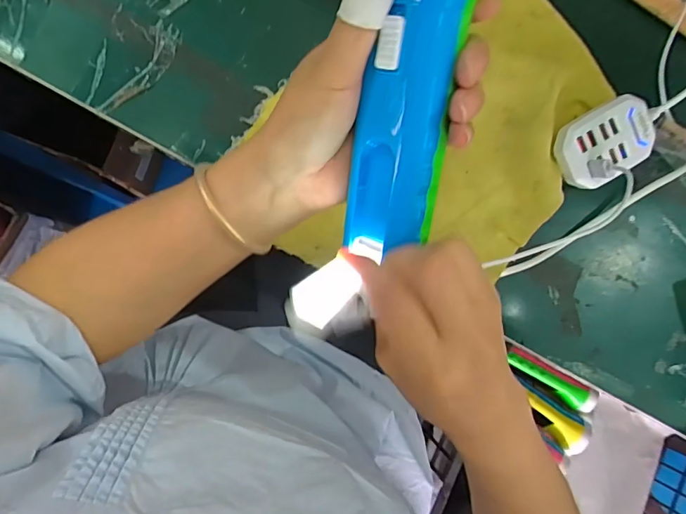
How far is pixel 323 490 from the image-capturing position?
0.244 meters

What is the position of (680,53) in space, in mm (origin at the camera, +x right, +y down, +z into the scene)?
(276, -167, 373)

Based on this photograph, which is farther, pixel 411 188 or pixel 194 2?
pixel 194 2

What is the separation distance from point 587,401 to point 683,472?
8.05 inches

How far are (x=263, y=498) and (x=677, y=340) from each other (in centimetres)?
35.0

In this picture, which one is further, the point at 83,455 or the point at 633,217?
the point at 633,217

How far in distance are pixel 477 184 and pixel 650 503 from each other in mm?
714

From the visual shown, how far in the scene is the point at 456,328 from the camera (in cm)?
19.4

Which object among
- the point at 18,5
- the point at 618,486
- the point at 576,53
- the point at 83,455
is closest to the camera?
the point at 83,455

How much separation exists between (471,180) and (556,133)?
7.2cm

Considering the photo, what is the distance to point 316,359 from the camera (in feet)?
1.469

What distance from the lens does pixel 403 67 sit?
0.630ft

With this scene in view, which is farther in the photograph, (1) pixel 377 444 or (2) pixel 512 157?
(1) pixel 377 444

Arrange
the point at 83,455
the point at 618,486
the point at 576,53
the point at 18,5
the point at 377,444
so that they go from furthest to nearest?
the point at 618,486 > the point at 377,444 > the point at 576,53 > the point at 18,5 > the point at 83,455

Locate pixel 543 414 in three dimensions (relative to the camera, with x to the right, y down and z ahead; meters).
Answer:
(0.285, 0.224, 0.646)

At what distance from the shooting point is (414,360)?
0.658ft

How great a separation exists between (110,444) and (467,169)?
29.4cm

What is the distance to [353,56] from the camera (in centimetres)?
19.4

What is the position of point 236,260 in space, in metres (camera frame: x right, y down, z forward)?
(-0.064, 0.002, 0.273)

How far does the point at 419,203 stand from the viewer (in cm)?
21.7

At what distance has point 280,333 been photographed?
45.3cm

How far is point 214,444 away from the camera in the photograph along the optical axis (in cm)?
24.2

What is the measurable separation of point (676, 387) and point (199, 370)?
0.393 metres
